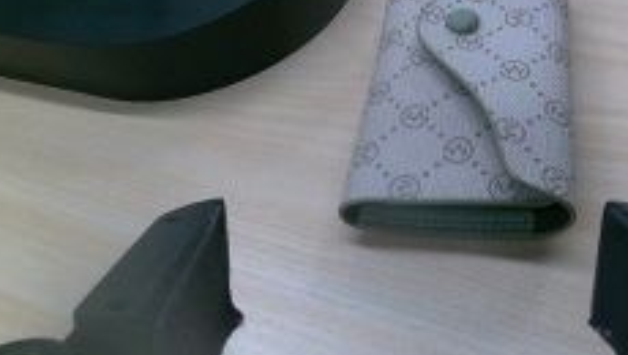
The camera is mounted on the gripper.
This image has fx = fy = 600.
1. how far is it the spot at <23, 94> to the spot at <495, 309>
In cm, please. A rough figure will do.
22 centimetres.
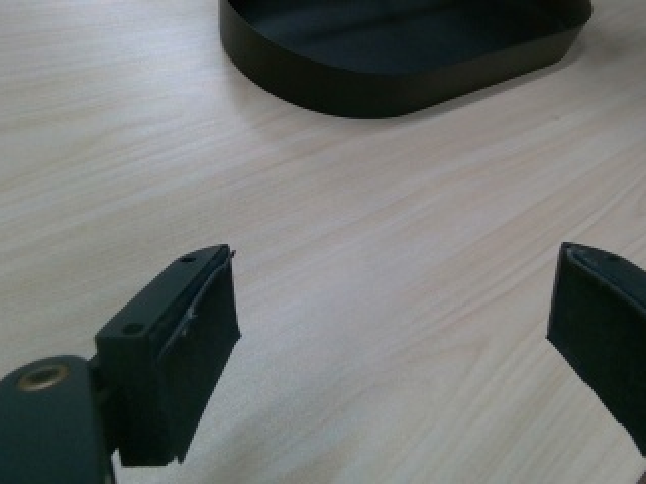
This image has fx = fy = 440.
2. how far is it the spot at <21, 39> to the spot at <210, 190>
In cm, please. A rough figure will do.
14 centimetres.
